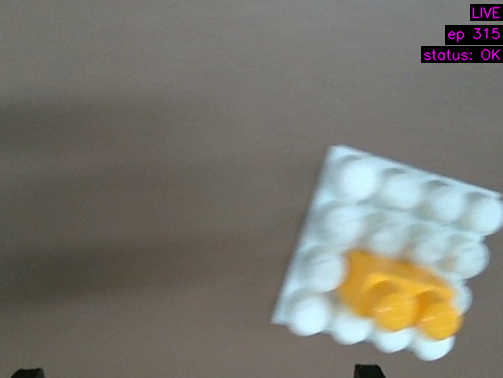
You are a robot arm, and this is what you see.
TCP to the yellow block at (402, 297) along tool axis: 0.156 m.
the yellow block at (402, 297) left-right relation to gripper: Right.
